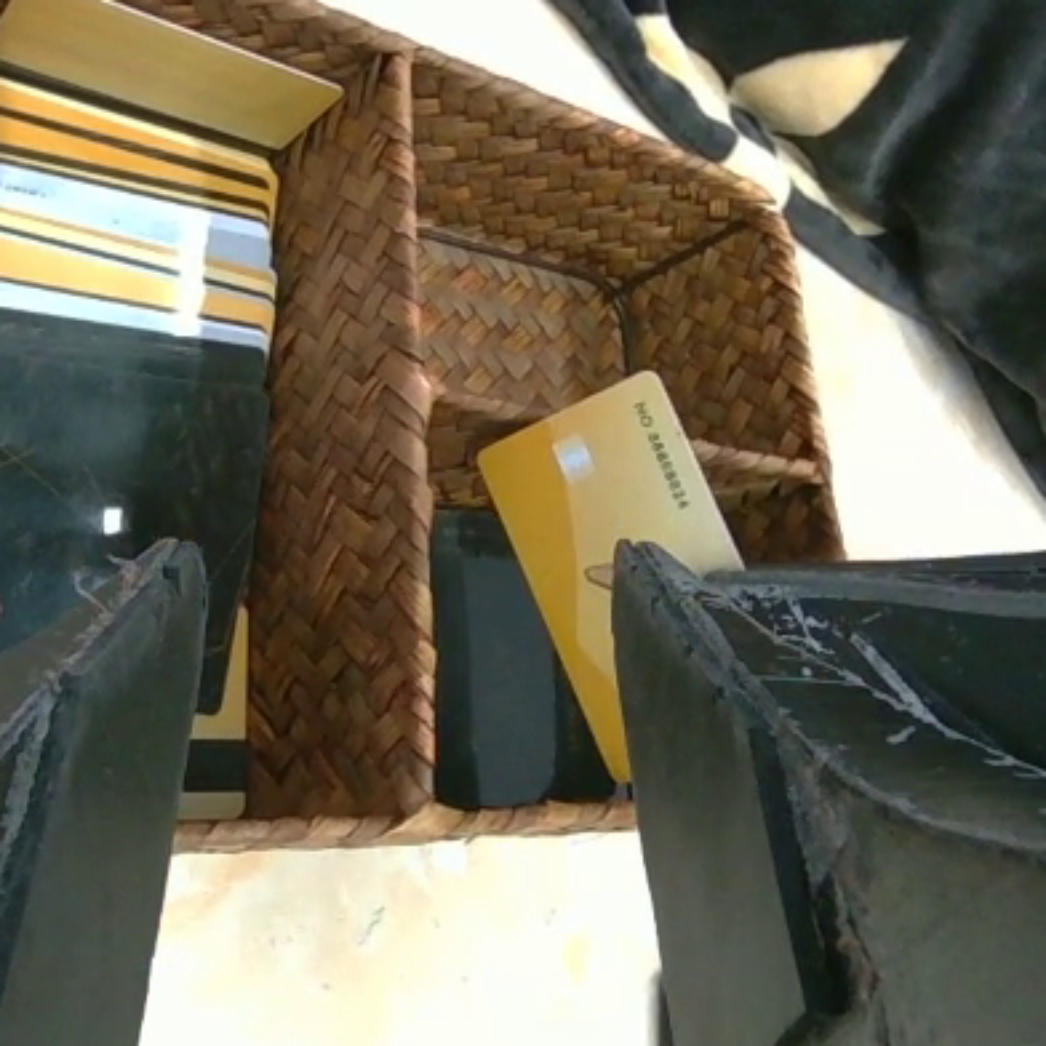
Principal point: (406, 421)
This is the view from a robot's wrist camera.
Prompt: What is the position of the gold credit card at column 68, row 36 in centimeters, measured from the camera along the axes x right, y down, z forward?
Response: [-8.1, -9.2, 27.4]

